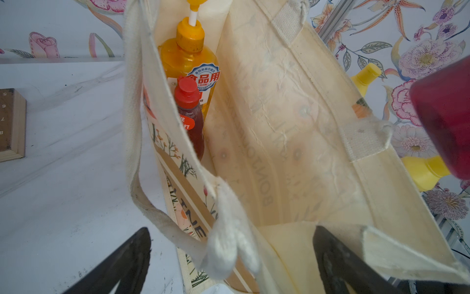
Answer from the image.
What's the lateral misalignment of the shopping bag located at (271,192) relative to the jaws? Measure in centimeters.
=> right by 5.6 cm
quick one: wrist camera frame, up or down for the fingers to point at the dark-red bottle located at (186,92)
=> up
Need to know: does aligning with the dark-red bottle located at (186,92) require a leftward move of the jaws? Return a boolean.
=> true
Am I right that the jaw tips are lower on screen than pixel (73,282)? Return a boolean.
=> false
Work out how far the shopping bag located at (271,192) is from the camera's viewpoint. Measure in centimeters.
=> 23.7 cm
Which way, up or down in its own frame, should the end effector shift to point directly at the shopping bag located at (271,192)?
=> down
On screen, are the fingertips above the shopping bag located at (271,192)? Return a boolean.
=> false
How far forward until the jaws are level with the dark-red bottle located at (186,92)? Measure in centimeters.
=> 12.1 cm
